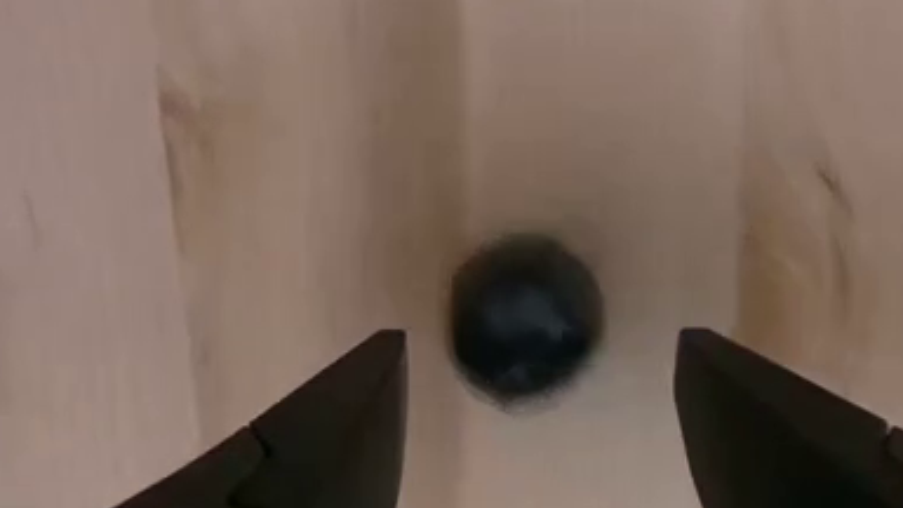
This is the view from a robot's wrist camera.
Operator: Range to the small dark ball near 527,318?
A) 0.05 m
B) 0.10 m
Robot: B
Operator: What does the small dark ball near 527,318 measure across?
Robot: 0.02 m.
